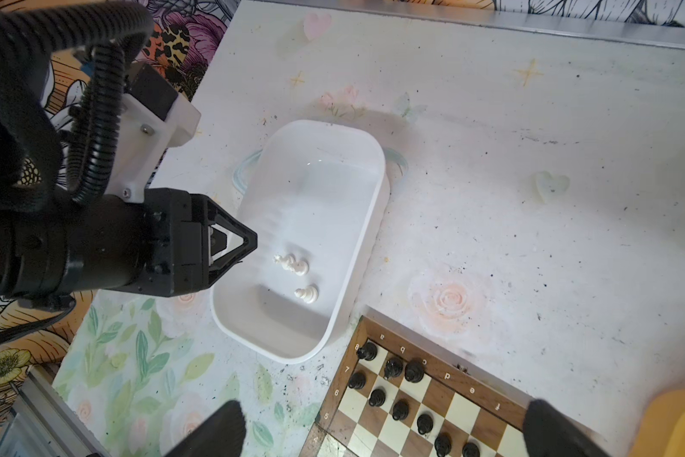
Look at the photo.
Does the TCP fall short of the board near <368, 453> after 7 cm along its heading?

yep

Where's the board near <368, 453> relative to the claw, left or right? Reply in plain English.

To bring the tool in line with the board near <368, 453>, nudge it left.

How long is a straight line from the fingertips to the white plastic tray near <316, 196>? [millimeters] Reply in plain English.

Measured from the fingertips, the white plastic tray near <316, 196> is 331 mm away.

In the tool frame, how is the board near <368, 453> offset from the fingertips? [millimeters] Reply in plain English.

In the gripper frame, the offset from the fingertips to the board near <368, 453> is 15 mm left, 218 mm down and 114 mm forward.

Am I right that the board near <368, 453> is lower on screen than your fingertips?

Yep.

